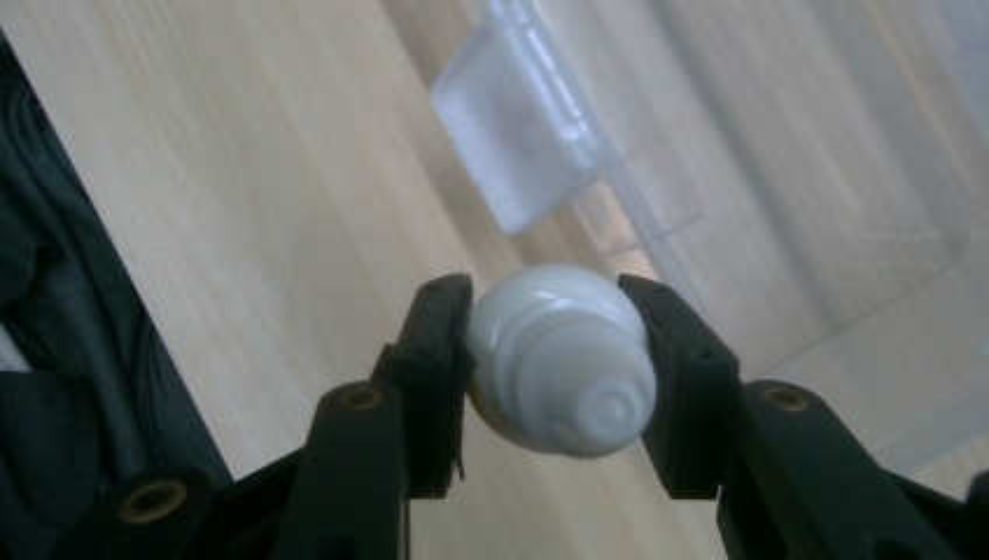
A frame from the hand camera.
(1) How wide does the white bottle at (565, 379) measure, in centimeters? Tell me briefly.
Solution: The white bottle at (565, 379) has a width of 2.7 centimeters.
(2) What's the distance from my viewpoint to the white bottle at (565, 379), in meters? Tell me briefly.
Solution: The range from the camera to the white bottle at (565, 379) is 0.070 meters.
